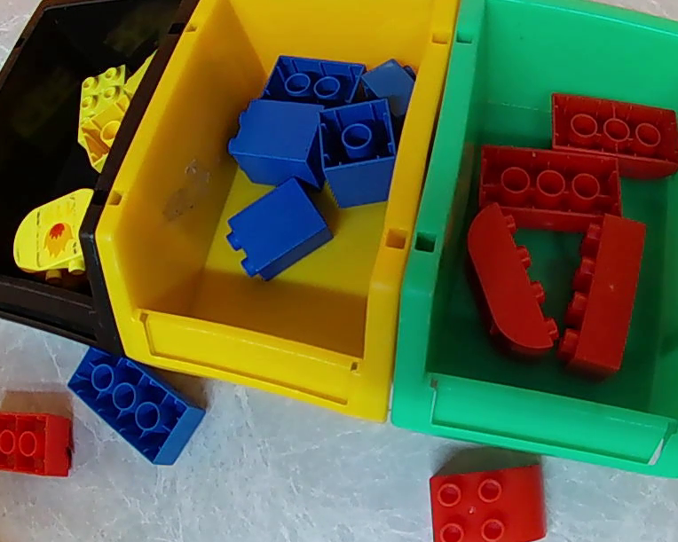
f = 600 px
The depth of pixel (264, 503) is 25.3 cm.
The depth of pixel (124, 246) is 22.7 cm.
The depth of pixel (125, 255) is 22.9 cm.
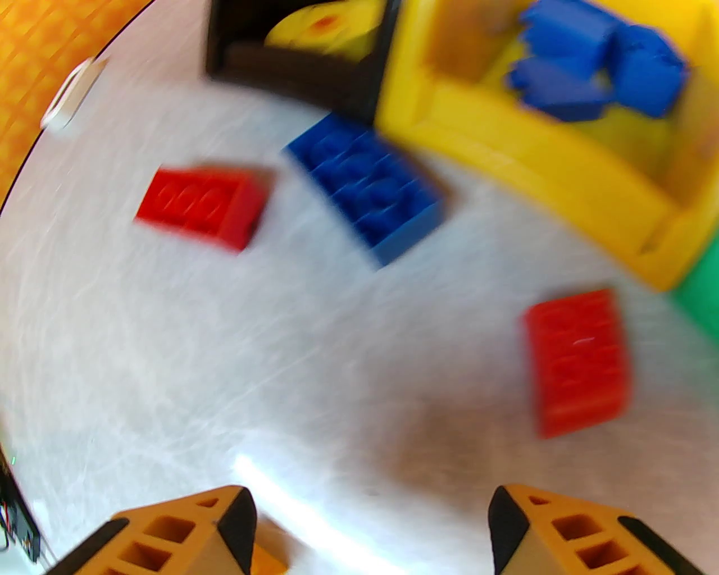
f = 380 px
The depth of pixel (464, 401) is 13.3 cm.
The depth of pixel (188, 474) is 15.3 cm.
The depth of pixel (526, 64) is 13.2 cm.
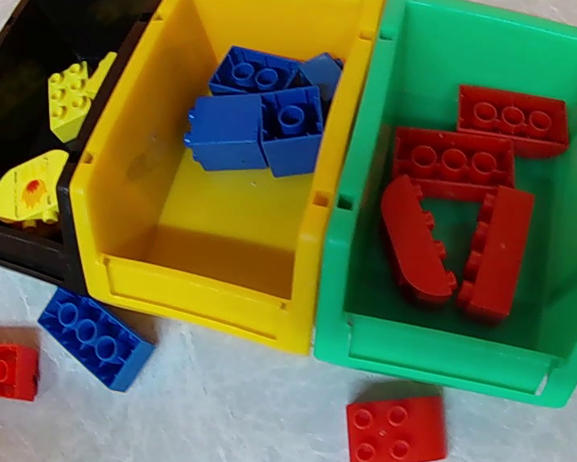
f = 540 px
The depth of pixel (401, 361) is 22.9 cm.
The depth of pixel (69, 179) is 24.0 cm.
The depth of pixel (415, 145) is 28.3 cm.
